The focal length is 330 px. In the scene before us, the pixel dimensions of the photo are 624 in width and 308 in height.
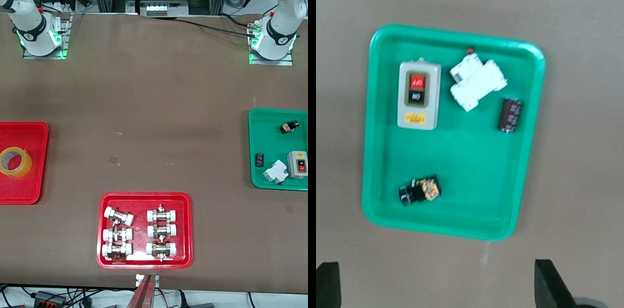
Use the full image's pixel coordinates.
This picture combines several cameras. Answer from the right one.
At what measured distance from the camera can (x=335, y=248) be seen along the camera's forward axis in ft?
2.032

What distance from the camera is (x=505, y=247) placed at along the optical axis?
61.2 cm

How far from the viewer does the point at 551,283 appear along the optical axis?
0.128 m

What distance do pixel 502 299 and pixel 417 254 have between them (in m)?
0.188

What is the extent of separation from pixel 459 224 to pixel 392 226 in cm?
11.6

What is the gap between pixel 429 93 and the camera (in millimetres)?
479

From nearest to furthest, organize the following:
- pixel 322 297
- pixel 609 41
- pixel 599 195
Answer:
1. pixel 322 297
2. pixel 609 41
3. pixel 599 195

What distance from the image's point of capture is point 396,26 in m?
0.479

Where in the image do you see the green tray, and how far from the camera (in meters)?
[440,224], 0.581 meters

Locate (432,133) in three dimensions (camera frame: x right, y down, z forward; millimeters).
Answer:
(-62, -33, 547)

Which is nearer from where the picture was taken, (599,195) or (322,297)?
(322,297)

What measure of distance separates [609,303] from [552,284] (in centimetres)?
61.7

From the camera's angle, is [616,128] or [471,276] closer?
[616,128]

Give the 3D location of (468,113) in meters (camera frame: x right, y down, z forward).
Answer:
(-0.002, -0.066, 0.536)

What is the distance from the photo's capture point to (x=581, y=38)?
500 millimetres

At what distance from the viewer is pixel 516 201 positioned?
551 millimetres

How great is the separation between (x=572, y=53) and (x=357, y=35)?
33.4 cm

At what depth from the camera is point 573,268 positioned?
62.3 centimetres
